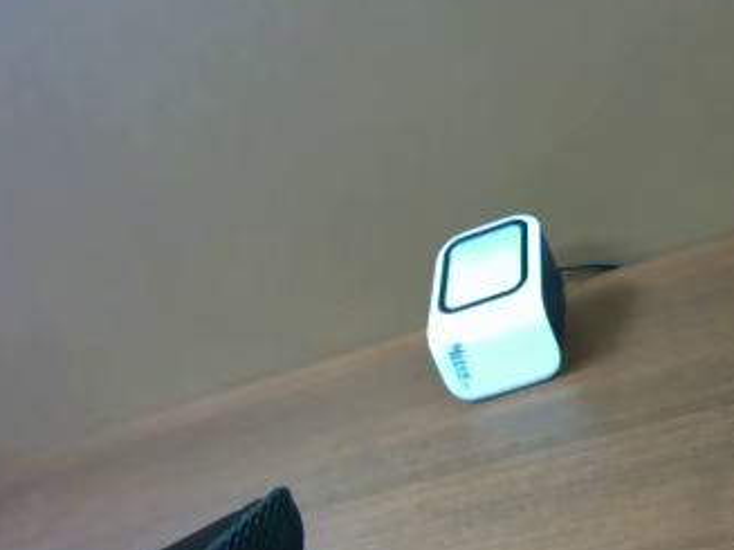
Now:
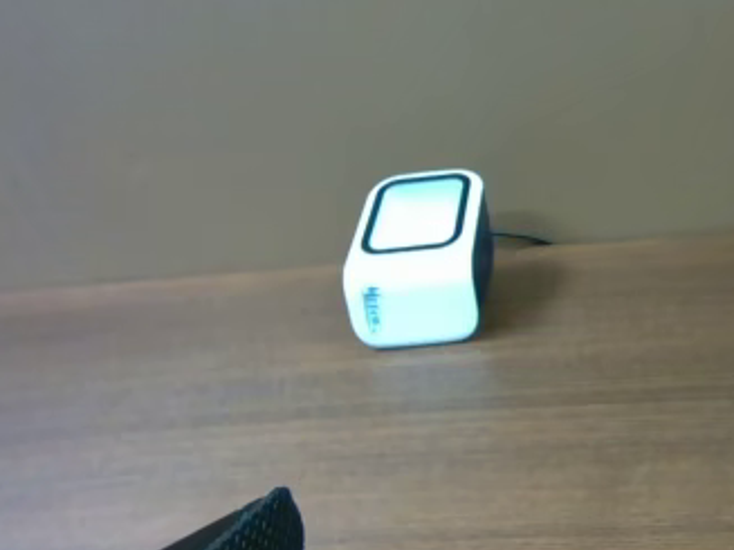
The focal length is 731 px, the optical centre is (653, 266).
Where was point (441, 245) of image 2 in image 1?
[511, 291]
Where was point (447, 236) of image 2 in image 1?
[516, 281]
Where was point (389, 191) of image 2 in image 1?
[455, 251]
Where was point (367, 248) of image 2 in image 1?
[444, 308]
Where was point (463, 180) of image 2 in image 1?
[520, 225]
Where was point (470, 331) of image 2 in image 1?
[555, 368]
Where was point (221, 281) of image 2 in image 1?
[325, 367]
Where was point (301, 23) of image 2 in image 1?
[344, 113]
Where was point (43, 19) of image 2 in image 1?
[128, 164]
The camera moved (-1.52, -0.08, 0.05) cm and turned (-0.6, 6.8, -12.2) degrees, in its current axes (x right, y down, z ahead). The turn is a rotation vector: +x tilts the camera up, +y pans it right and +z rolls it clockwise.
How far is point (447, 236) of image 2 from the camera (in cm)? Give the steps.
Match in image 1: (516, 281)
Lens distortion: small
With the camera's turn undone = (516, 281) rotated by (0.6, -6.8, 12.2) degrees = (425, 234)
Shift in x = 425 - 447 = -22 px
Pixels from centre = 425 - 653 = -228 px
Depth = (focal length * move right - pixels from centre * move ahead) / shift = (731 * (-1.52) - (-228) * 0.05) / (-22) = (-1111.12 - (-11.4)) / (-22) = -1099.72 / (-22) = 50.0 cm
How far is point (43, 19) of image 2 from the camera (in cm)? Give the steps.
Match in image 1: (128, 164)
Lens distortion: too large to triangulate
Estimated depth ~ 55.5 cm
